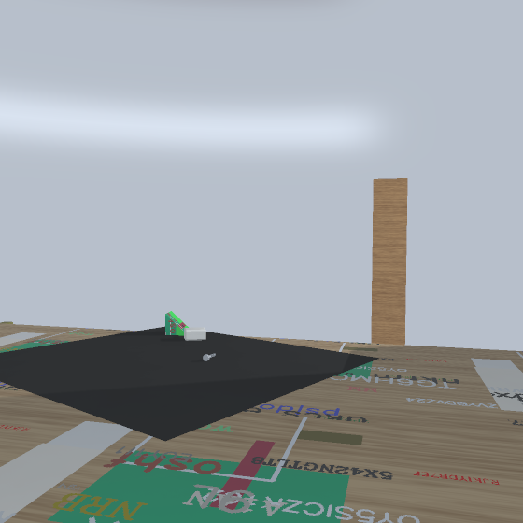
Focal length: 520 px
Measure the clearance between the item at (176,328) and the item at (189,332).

0.9 centimeters

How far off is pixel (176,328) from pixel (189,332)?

5.9 centimeters

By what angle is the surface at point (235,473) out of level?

0°

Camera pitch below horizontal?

2°

